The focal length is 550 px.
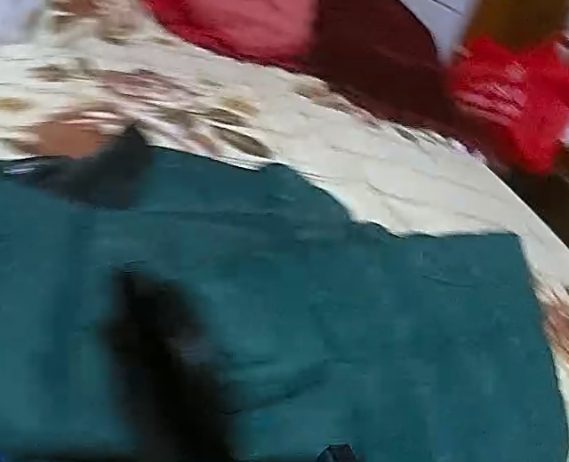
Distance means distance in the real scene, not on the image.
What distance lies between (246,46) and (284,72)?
0.09m

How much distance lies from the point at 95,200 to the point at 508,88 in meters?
1.24

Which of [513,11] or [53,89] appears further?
[513,11]

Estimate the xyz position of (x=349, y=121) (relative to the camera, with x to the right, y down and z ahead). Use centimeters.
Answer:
(9.9, -16.1, 79.3)

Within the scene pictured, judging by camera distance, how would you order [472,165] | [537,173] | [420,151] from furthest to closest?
[537,173], [472,165], [420,151]

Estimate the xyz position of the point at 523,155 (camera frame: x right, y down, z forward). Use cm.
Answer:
(56.9, -19.4, 120.8)

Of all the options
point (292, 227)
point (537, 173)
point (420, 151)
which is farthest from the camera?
point (537, 173)

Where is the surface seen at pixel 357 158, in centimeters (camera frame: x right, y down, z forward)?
(9.0, -8.8, 65.9)

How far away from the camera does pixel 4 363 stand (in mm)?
174

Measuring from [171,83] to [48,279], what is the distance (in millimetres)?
466

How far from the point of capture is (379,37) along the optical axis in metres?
1.19

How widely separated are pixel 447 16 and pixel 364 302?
130.1 cm

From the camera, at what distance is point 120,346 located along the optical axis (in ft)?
0.68

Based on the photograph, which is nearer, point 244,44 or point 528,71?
point 244,44

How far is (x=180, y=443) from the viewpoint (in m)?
0.19

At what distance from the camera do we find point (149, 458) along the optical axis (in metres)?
0.18

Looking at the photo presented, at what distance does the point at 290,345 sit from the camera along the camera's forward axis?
21.1 centimetres

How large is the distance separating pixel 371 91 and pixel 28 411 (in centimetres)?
105.8

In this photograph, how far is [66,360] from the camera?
189 millimetres

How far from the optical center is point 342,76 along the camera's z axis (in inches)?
43.11

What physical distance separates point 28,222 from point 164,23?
0.83 metres

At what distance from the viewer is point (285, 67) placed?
104.3 centimetres
